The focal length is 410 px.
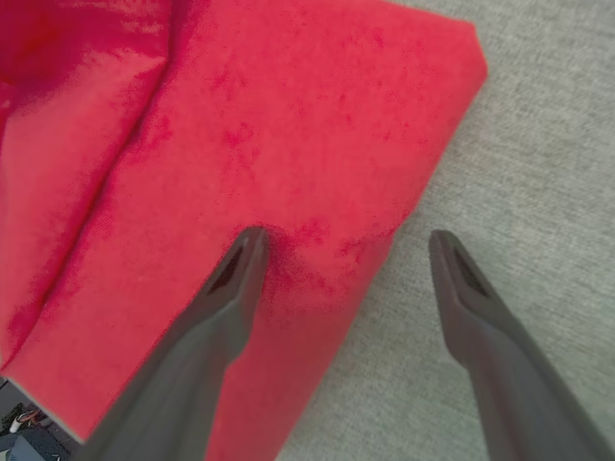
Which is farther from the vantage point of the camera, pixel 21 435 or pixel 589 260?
pixel 21 435

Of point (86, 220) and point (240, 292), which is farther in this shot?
point (86, 220)

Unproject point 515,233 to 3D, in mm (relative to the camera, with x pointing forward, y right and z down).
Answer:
(110, 57, 1)

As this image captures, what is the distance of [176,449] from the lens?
0.209 feet

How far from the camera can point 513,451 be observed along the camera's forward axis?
0.061 meters

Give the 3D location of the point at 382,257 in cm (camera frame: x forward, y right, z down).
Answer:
(11.7, 2.1, 0.8)

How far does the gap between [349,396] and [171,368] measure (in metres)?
0.081

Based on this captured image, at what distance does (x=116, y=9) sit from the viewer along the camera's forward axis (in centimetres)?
11.2

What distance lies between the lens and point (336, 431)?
0.461ft

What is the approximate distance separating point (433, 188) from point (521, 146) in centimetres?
2.6

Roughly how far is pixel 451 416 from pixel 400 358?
0.073 feet

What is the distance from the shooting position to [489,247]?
113 mm

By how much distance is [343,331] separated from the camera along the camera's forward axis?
12.5cm

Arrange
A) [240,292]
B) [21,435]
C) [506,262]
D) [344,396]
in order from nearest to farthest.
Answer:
1. [240,292]
2. [506,262]
3. [344,396]
4. [21,435]

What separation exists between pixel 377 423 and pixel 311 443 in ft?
0.087

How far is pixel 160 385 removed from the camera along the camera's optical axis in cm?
6.7

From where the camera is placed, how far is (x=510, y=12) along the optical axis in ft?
0.344

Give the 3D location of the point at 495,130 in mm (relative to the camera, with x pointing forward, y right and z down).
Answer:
(109, 52, -28)

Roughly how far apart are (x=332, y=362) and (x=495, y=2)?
11.9 cm

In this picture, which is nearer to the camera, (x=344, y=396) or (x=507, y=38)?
(x=507, y=38)

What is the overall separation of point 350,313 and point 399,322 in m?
0.016

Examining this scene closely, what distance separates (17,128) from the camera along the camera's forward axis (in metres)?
0.133

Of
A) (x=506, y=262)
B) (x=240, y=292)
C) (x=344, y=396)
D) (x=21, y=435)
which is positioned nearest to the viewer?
(x=240, y=292)
